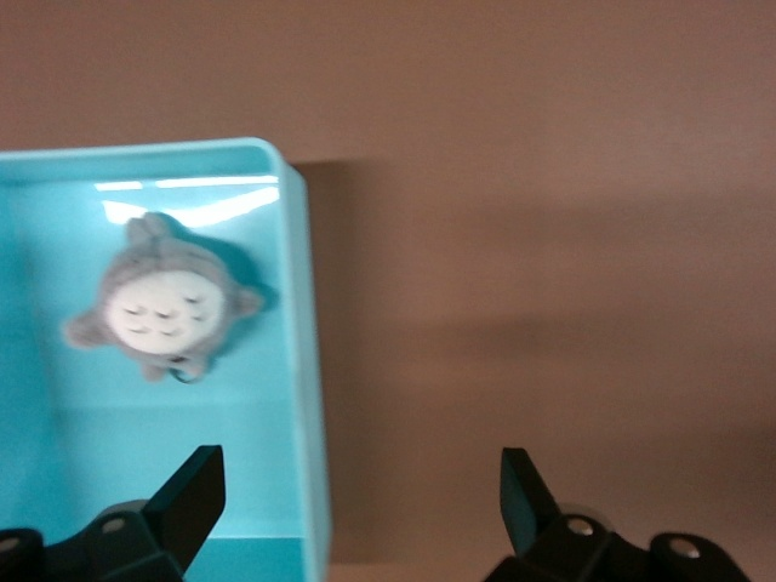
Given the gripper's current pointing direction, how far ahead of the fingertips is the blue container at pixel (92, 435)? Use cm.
21.3 cm.
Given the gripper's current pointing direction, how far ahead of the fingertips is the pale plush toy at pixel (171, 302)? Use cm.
12.9 cm.
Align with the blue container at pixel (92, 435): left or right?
Left.
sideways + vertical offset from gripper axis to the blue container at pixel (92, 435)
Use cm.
23.6 cm left, then 7.2 cm down.
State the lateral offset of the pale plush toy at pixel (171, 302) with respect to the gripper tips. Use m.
0.126 m left.
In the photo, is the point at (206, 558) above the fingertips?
No.
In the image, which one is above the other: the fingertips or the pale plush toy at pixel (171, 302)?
The pale plush toy at pixel (171, 302).
